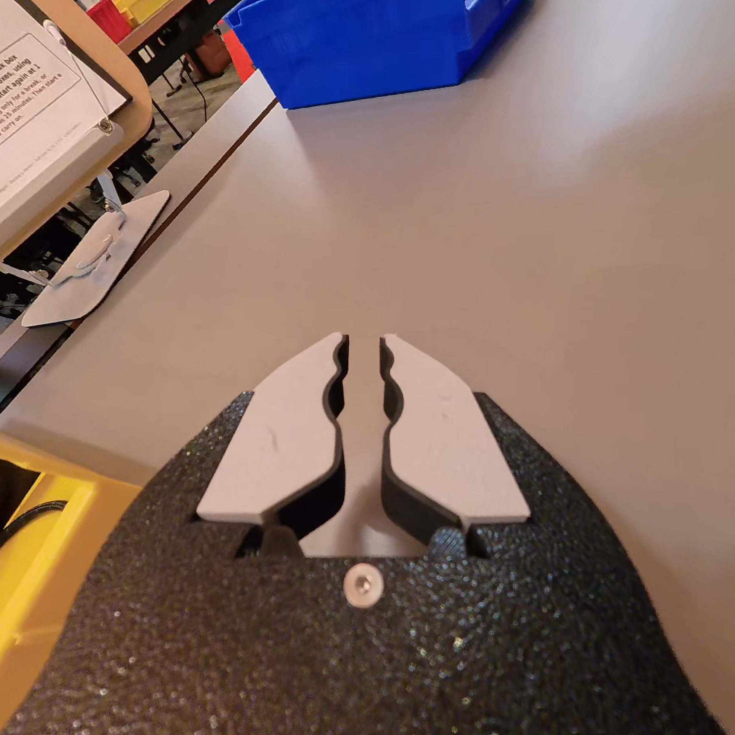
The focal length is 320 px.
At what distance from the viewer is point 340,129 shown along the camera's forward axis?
358 mm

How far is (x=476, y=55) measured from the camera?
0.309 m

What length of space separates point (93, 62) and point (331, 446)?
470 millimetres

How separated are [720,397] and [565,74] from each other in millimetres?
280

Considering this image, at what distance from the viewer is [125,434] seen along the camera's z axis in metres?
0.243

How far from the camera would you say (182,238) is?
0.373m

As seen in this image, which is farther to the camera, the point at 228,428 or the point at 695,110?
the point at 695,110

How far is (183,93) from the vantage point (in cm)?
391.2

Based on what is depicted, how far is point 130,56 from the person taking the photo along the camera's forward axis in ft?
4.192

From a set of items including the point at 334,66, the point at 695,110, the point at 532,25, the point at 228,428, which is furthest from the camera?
the point at 334,66

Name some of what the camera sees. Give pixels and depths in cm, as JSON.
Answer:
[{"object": "grey table", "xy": [501, 238], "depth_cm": 20.3}, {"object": "blue bin", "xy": [356, 43], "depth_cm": 32.1}]

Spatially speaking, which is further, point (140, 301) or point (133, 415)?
point (140, 301)

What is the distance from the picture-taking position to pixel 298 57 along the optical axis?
0.367 m

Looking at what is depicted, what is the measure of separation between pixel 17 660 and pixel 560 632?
0.210m

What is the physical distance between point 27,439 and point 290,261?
28.7 centimetres

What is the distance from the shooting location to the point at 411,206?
0.250m

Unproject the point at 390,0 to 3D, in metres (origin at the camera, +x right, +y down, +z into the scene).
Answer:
(0.020, -0.317, 0.276)

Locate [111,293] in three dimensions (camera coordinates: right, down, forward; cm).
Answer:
(-29.9, -8.6, 37.2)
